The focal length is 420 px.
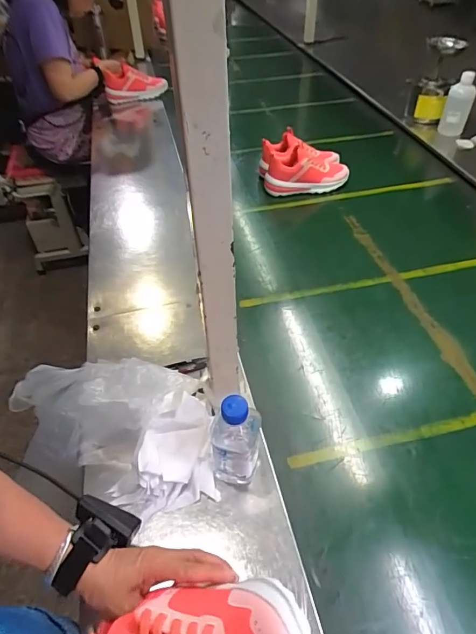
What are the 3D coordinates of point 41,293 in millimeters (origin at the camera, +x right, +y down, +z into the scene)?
(-861, -103, 1847)

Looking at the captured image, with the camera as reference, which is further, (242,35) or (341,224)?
(242,35)

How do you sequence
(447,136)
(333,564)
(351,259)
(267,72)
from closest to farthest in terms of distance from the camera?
(333,564), (351,259), (447,136), (267,72)

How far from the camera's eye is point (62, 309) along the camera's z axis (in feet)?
5.946

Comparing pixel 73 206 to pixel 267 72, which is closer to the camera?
pixel 73 206

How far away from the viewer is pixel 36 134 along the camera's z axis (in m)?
1.471

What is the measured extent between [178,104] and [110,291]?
0.592 metres

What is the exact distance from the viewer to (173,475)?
0.555 m

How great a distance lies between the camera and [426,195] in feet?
3.806

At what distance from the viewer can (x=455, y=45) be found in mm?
1232

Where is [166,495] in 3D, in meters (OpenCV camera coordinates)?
(-0.097, 0.242, 0.572)

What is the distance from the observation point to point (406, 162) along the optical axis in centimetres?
136.7

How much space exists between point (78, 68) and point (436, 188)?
4.073 feet

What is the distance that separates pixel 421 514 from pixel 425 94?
1.258 meters

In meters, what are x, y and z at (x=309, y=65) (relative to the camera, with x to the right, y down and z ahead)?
(0.316, -1.105, 1.849)

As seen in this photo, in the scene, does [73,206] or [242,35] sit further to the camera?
[242,35]

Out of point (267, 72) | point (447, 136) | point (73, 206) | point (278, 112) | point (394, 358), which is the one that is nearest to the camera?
point (394, 358)

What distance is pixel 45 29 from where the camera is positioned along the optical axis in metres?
1.251

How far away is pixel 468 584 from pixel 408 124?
4.326 ft

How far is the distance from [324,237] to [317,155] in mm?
302

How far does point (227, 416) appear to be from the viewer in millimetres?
491

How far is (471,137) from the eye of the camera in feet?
4.248

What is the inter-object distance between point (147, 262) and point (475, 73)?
1.077 m
